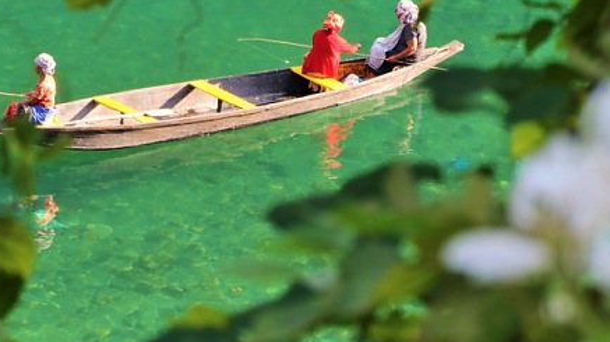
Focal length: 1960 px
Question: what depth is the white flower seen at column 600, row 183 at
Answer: 71.9 centimeters

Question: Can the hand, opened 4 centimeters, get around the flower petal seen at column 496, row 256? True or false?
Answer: True

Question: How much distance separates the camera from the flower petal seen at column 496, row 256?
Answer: 72.7 centimeters

